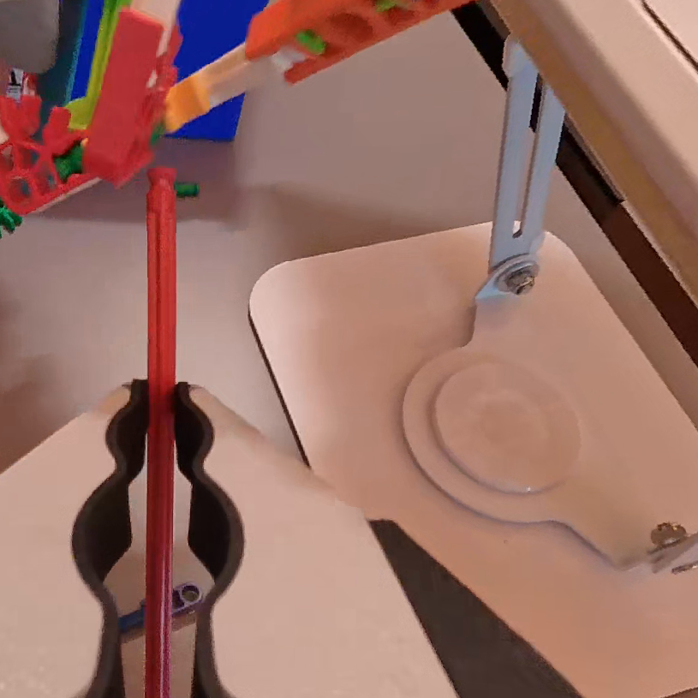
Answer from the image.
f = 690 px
### What's the camera depth reading for the red connector at x=128, y=95?
a. 103 millimetres
b. 47 millimetres
c. 22 millimetres
a.

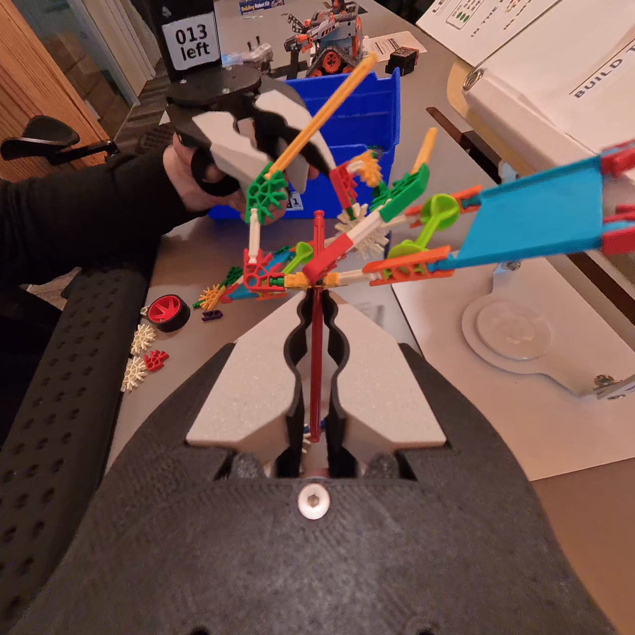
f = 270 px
### What's the camera depth reading for the blue bin at x=360, y=113?
a. 1065 millimetres
b. 677 millimetres
c. 431 millimetres
d. 1674 millimetres
c.

